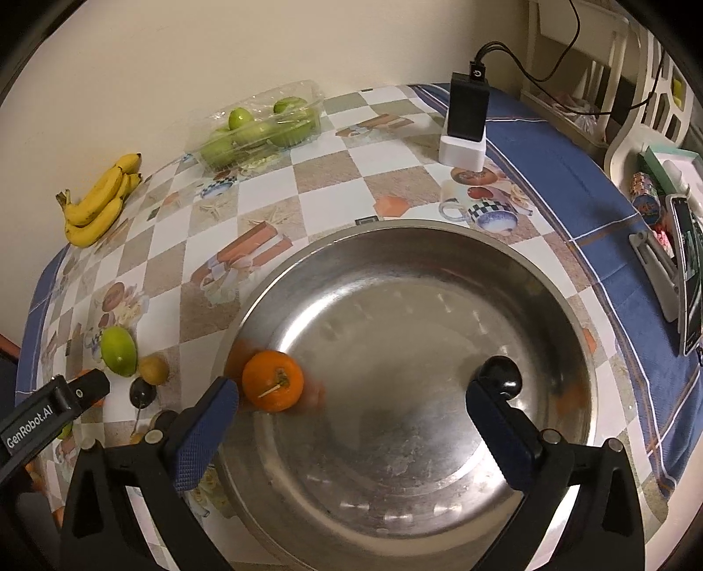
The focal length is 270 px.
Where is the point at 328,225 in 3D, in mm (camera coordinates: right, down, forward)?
(-18, -66, 222)

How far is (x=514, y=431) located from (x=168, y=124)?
560 mm

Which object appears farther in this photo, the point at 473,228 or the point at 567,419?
the point at 473,228

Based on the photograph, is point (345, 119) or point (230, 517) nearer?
point (230, 517)

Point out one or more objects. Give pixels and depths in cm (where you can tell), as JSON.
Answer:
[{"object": "stand", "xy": [684, 271]}, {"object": "dark plum", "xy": [498, 377], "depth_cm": 13.2}, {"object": "steel bowl", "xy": [440, 245], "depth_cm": 17.3}]

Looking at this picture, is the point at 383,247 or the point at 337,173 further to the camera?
the point at 337,173

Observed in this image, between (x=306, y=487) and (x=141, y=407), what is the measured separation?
150 mm

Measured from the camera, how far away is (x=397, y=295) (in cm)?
18.3

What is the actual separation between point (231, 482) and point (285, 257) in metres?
0.170

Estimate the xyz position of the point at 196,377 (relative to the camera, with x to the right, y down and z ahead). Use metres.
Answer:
(-0.119, 0.059, 0.179)

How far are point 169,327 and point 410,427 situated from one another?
0.213 m

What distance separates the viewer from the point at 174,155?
1.187 ft

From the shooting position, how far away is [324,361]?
6.74 inches

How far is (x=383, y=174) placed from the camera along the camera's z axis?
245 millimetres

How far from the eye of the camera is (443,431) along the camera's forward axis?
5.56 inches

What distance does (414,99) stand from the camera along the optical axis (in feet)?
1.067

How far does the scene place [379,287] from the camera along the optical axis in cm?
18.7

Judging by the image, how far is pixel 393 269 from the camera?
18.6 centimetres
